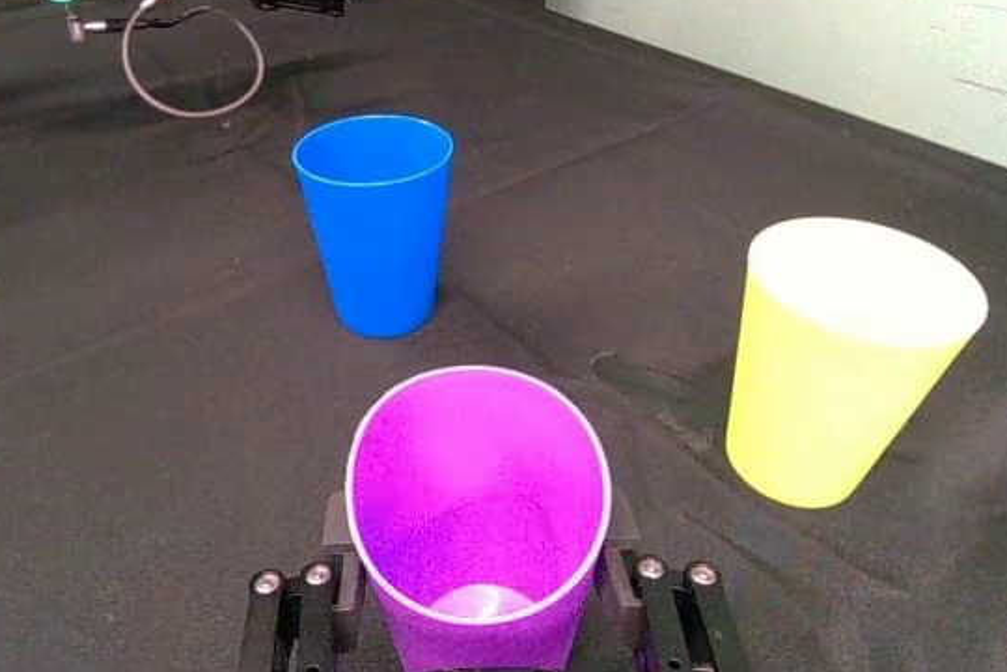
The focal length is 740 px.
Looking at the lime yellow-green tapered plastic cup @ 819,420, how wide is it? 59 mm
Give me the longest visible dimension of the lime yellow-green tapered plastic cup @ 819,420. 93 mm
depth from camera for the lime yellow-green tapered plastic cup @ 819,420 218 mm
